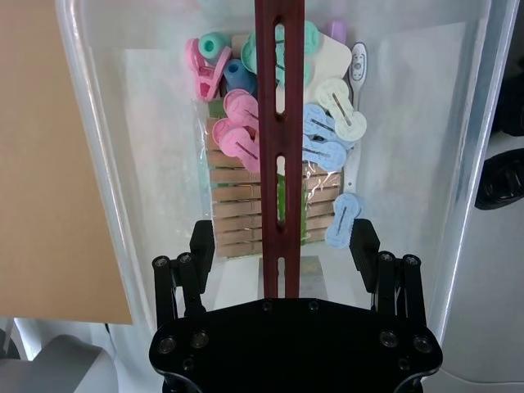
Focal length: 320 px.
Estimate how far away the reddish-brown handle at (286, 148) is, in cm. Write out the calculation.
Real size ≈ 1.9 cm
Edge pixels: (260, 148), (301, 148)
Apparent size = 301 - 260 = 41 px
Depth = focal length × real size / apparent size = 320 × 1.9 / 41 = 14.8 cm
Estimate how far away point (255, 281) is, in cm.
31.6
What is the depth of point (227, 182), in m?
0.29
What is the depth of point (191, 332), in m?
0.11
